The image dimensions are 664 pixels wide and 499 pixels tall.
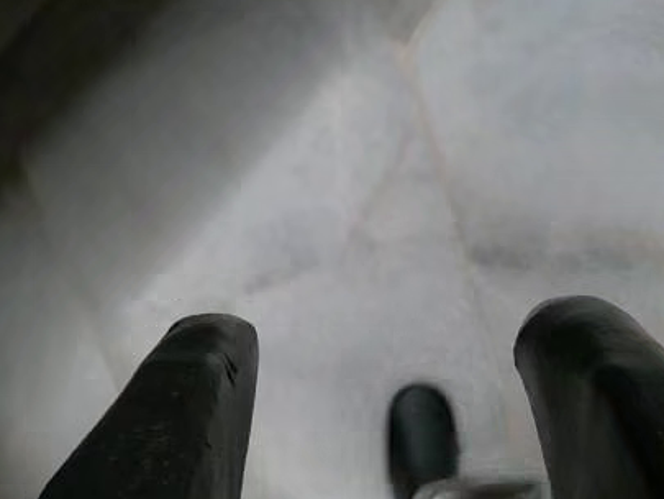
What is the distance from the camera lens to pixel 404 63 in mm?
728

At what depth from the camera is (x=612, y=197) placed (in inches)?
26.80

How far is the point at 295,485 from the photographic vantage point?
0.68 m

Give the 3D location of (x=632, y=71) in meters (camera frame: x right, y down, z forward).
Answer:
(0.311, -0.185, 0.700)

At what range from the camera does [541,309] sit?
4.04 inches

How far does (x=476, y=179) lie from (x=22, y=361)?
57.9 cm

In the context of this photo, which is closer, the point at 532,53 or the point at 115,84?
the point at 532,53

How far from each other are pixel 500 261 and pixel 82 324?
0.48 metres

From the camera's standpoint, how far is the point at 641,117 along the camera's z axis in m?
0.69

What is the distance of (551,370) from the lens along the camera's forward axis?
89mm

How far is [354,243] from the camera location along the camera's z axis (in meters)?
0.71

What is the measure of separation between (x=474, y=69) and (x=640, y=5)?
0.18m

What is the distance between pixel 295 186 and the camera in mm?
731

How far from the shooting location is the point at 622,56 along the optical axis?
2.306 feet

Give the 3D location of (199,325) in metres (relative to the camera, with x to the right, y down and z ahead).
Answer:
(-0.019, 0.011, 0.095)

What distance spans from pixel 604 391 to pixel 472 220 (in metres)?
0.63

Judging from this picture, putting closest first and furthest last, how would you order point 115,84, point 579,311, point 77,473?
point 77,473
point 579,311
point 115,84

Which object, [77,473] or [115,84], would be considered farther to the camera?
[115,84]

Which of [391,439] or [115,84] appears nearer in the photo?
[391,439]

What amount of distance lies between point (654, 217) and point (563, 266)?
0.11 meters

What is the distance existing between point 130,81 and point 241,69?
15.2 cm

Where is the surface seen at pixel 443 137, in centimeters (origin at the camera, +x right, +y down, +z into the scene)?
(11.7, -11.8, 71.1)

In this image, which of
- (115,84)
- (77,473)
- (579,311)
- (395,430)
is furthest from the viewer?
(115,84)
